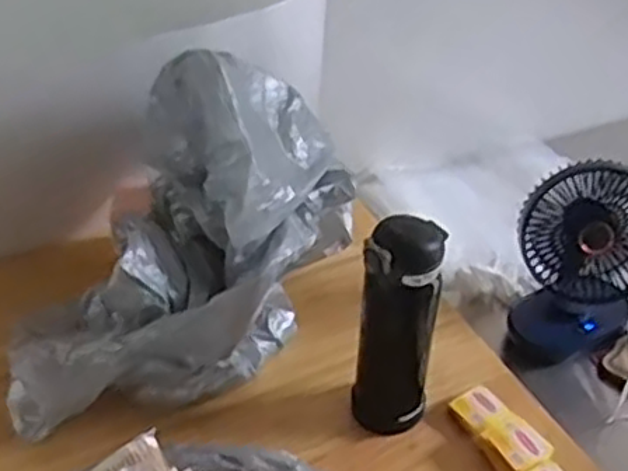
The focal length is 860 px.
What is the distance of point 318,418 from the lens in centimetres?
81.0

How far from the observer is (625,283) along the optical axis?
938mm

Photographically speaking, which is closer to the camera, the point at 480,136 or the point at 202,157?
the point at 202,157

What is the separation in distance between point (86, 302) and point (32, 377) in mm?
98

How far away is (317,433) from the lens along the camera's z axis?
0.798 metres

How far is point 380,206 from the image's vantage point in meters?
1.120

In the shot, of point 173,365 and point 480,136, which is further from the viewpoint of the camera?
point 480,136

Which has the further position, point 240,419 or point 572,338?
point 572,338

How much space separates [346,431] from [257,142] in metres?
0.276

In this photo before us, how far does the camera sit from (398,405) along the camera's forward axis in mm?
774

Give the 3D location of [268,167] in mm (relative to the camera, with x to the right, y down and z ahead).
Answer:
(-41, -61, 766)

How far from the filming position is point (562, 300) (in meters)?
0.923

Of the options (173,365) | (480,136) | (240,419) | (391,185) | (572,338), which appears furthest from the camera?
(480,136)

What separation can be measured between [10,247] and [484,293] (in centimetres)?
55.3

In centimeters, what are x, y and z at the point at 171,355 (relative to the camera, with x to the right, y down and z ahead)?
(-12.1, 10.2, 72.8)

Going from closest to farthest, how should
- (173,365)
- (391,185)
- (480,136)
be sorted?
(173,365), (391,185), (480,136)

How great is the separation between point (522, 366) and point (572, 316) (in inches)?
3.03

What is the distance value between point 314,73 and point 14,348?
43.2cm

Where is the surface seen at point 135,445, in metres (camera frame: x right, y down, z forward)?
(-0.136, 0.159, 0.649)

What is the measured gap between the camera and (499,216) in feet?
3.658

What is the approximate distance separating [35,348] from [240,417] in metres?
0.210

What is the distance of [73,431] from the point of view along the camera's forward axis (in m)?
0.756

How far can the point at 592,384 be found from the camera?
0.911 m
